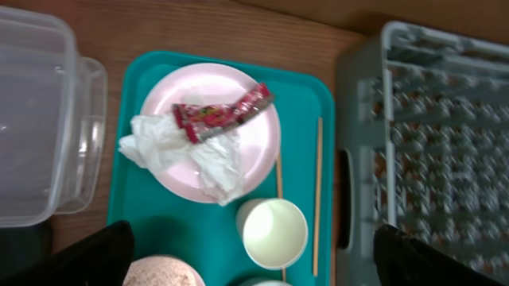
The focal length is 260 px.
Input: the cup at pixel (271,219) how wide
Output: around 7.9 cm
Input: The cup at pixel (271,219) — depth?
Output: around 30.1 cm
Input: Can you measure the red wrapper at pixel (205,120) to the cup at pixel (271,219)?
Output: around 14.2 cm
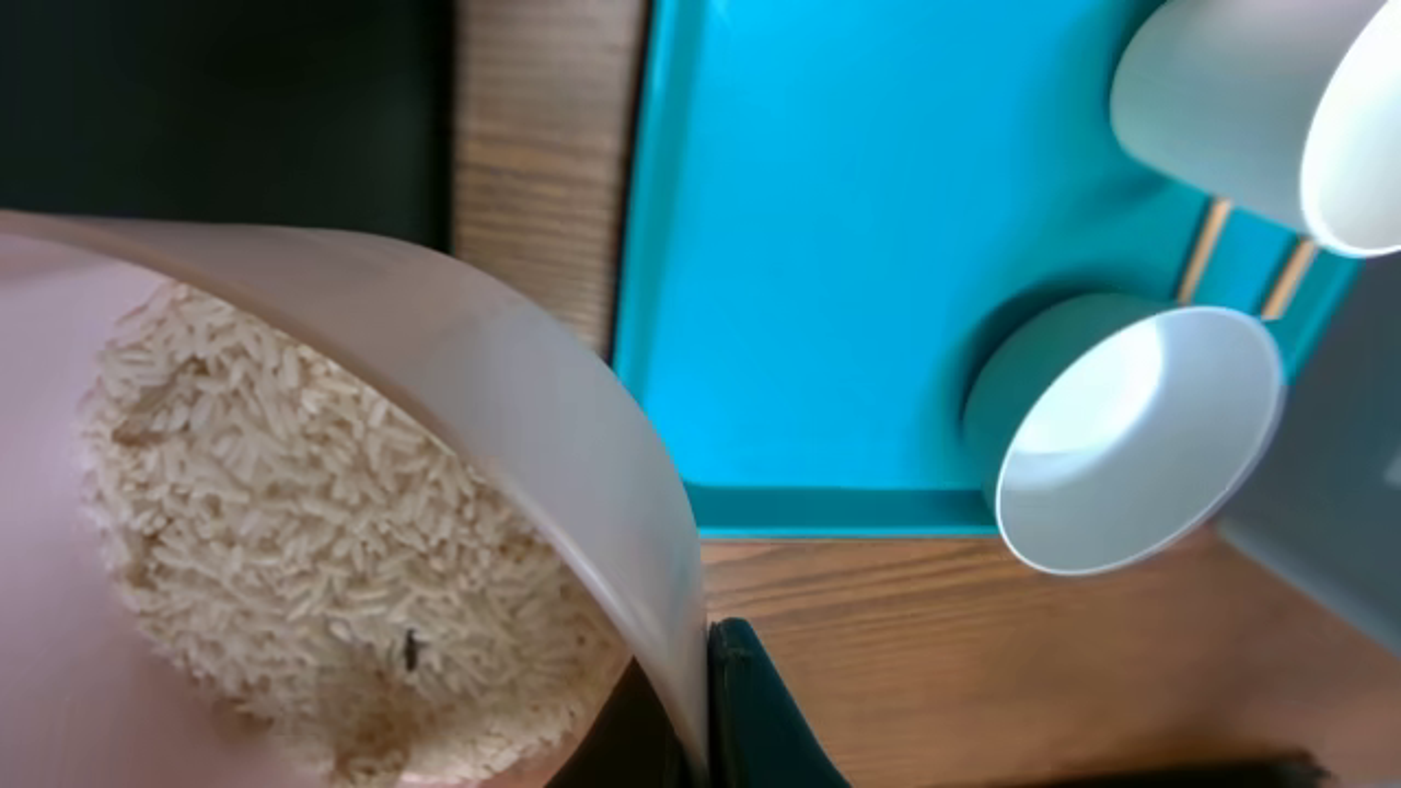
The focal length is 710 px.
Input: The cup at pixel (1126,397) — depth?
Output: around 31.1 cm
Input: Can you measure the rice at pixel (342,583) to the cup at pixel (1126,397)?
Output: around 31.4 cm
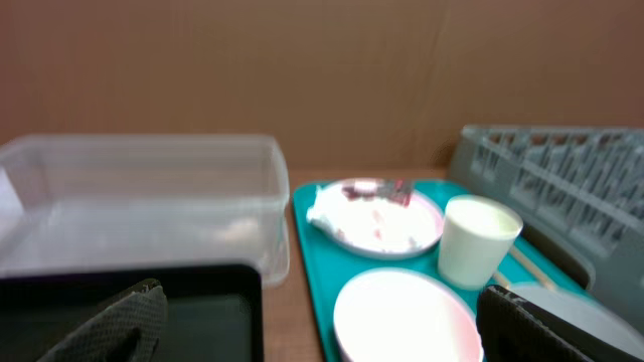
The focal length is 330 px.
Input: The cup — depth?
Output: around 34.9 cm
